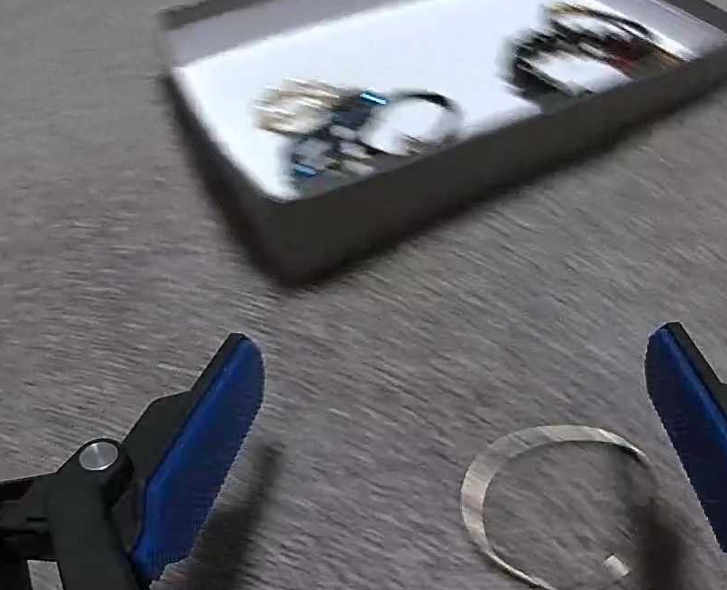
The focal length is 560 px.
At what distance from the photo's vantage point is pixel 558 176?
0.687 feet

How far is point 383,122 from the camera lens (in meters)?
0.24

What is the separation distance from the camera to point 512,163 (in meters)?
0.20

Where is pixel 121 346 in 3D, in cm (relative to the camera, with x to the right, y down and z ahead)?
(-7.9, 1.9, 17.2)

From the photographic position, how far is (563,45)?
27.6 cm

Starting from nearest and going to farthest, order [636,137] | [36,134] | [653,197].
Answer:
[653,197] → [636,137] → [36,134]

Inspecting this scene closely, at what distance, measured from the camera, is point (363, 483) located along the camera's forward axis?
137 mm

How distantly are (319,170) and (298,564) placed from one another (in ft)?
0.48

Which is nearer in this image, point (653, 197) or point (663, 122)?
point (653, 197)

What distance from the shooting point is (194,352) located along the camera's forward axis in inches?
6.65

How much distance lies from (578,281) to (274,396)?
10.2 cm

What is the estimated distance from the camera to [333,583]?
119mm

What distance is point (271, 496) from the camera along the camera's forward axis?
135 mm

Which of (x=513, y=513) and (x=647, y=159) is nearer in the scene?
(x=513, y=513)

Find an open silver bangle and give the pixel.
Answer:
(552, 509)

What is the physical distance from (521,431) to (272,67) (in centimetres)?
22.9

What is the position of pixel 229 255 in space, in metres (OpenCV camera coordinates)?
(-0.048, -0.013, 0.197)

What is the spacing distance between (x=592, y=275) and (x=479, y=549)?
0.327 ft
